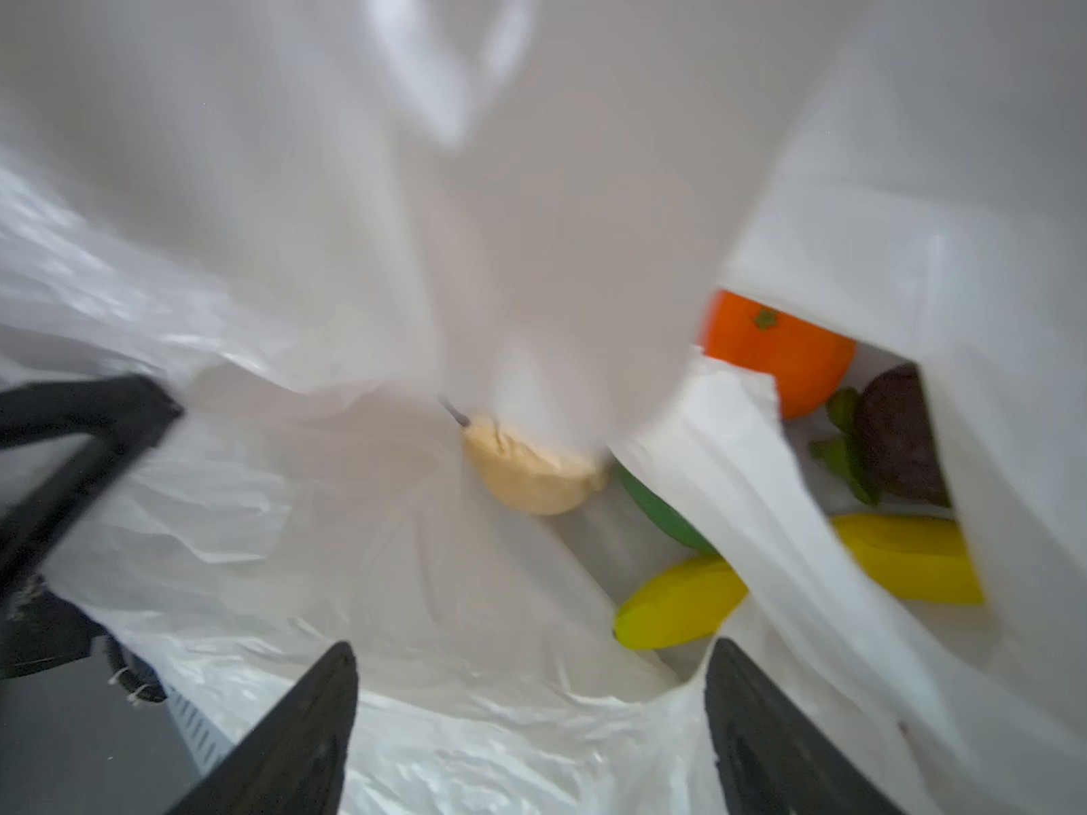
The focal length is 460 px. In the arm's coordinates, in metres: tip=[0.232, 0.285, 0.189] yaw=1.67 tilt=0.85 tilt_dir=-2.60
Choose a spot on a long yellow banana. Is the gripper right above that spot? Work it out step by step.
Long yellow banana: at (680, 603)
Where the gripper would land: (656, 596)
Offset right in the picture ≈ 0.011 m
Offset up in the picture ≈ -0.002 m
Picture right, in the arm's axes = (cos(yaw), sin(yaw)) = (cos(1.67), sin(1.67)) = (-0.099, 0.995)
Picture up, in the arm's axes = (-sin(yaw), cos(yaw)) = (-0.995, -0.099)
Move = offset right × picture right + offset up × picture up = 0.011 × (-0.099, 0.995) + (-0.002) × (-0.995, -0.099) = (0.001, 0.011) m
Goal = tip + move = (0.232, 0.285) + (0.001, 0.011) = (0.233, 0.296) m
Length of the move = √(0.001² + 0.011²) = 0.011 m
Lined up (within 0.02 m)? 0.011 < 0.02, so yes
